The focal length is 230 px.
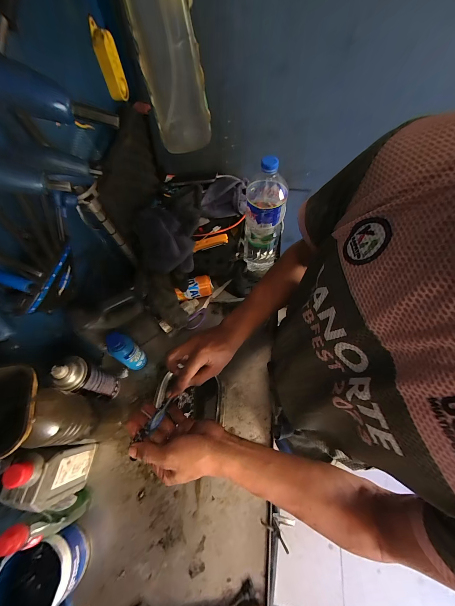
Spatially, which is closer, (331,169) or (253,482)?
(253,482)

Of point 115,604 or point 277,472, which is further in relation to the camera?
point 115,604

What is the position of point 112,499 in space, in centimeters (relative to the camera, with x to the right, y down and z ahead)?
(-22.6, 38.5, 45.9)

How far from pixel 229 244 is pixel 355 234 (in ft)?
1.416

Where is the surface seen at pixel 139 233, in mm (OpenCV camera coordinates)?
(-203, -161, 542)

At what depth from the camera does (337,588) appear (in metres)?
1.042

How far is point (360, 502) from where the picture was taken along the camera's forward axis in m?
0.305

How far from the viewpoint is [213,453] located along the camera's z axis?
31.0cm

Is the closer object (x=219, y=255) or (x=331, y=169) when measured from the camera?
(x=219, y=255)

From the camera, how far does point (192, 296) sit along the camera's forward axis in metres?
0.618

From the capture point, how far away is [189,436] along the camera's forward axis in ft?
1.053

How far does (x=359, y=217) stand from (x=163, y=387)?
50.1cm

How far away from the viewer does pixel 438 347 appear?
17.7cm

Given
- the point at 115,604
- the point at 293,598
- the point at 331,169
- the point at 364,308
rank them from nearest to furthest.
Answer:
the point at 364,308 → the point at 115,604 → the point at 331,169 → the point at 293,598

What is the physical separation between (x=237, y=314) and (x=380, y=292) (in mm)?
266

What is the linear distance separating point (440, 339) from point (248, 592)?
0.528m

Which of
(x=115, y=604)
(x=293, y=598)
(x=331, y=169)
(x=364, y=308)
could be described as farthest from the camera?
(x=293, y=598)

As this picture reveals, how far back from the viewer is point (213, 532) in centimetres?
43.8

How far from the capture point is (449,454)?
0.176 meters

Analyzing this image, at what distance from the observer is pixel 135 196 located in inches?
25.43

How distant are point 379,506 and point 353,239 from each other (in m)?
0.337

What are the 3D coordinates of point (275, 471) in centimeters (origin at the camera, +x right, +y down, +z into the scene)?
(6.6, 23.0, 31.8)

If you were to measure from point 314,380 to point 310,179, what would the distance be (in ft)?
2.291
